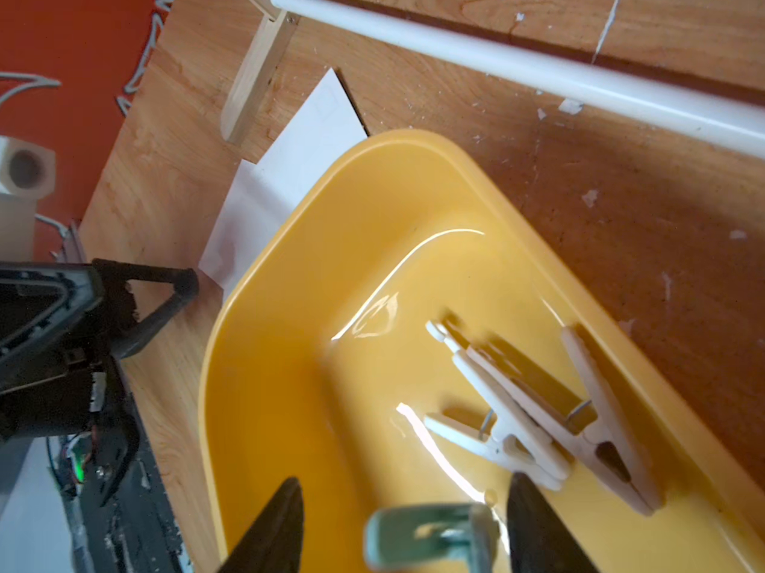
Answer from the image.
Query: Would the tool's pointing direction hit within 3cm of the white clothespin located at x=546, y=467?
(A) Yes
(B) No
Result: (B)
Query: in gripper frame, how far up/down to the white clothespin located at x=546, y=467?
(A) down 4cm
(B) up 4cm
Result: (A)
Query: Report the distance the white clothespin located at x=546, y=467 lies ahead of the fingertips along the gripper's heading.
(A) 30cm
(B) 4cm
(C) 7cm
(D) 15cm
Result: (B)
